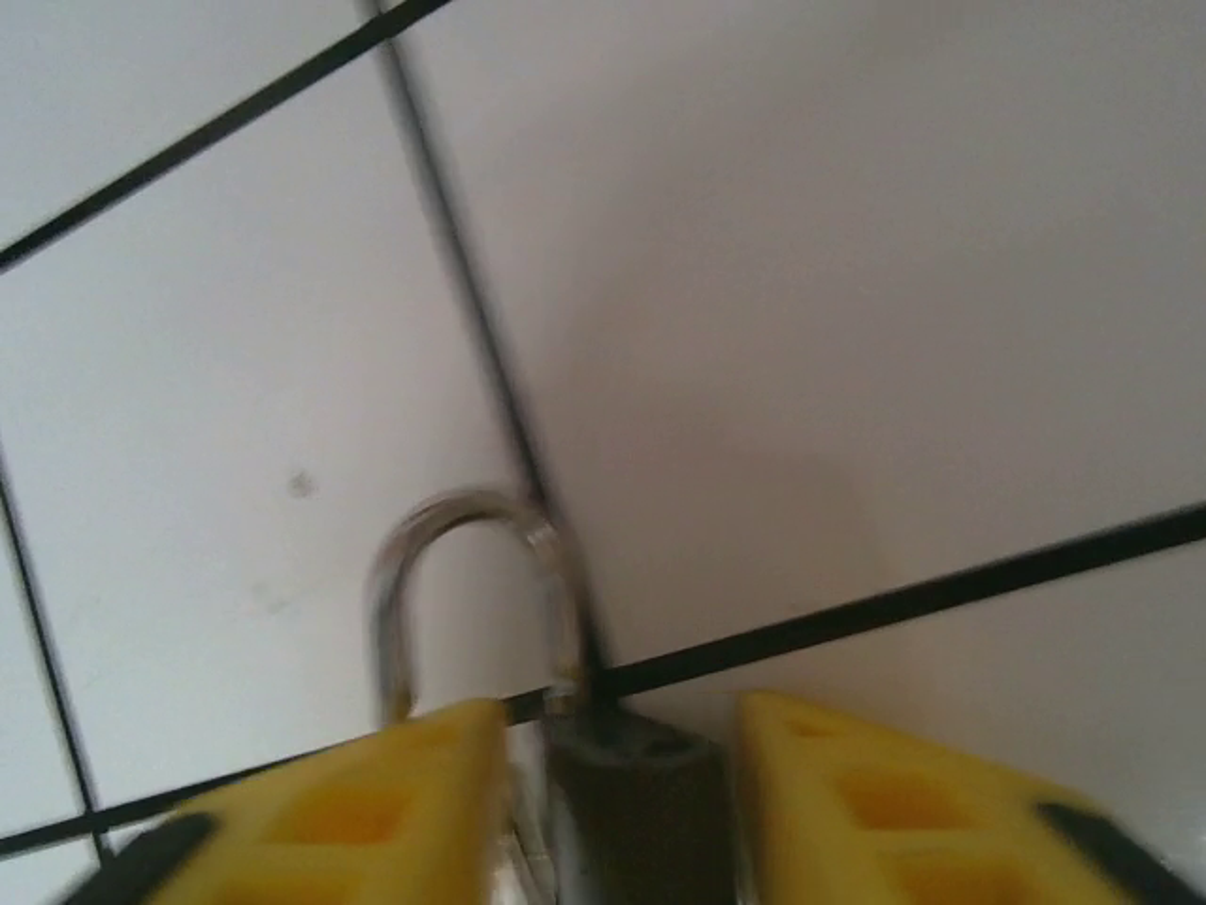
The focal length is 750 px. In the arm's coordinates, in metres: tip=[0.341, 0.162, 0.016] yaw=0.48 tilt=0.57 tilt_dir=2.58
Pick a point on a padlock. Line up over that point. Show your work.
Padlock: pixel (637, 815)
Going straight down, the gripper lands at: (618, 735)
Offset right in the picture ≈ 0.005 m
Offset up in the picture ≈ -0.005 m
Picture right, in the arm's axes = (cos(yaw), sin(yaw)) = (cos(0.48), sin(0.48)) = (0.887, 0.462)
Picture up, in the arm's axes = (-sin(yaw), cos(yaw)) = (-0.462, 0.887)
Move = offset right * picture right + offset up * picture up = 0.005 * (0.887, 0.462) + (-0.005) * (-0.462, 0.887) = (0.007, -0.002) m
New position = tip + move = (0.341, 0.162) + (0.007, -0.002) = (0.348, 0.160) m
Distance to move = sqrt(0.007^2 + (-0.002)^2) = 0.007 m
Lined up to begin with (within 0.02 m)? 0.007 < 0.02, so yes
